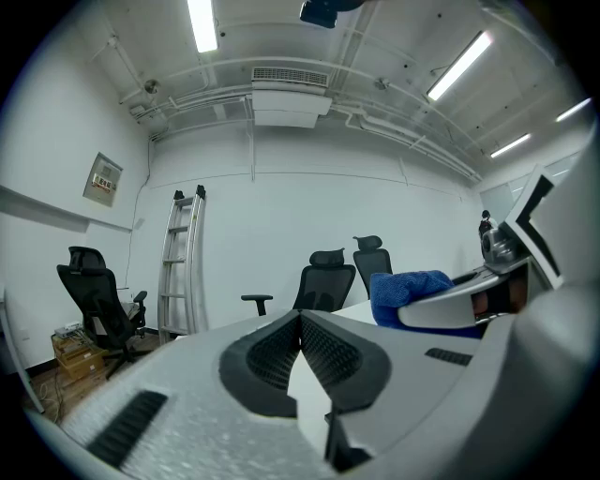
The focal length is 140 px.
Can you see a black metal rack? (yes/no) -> No.
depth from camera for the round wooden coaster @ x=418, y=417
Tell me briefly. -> No round wooden coaster in view, so I can't say.
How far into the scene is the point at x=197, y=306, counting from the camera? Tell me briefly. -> From the lens, the point at x=197, y=306 is about 143 centimeters away.
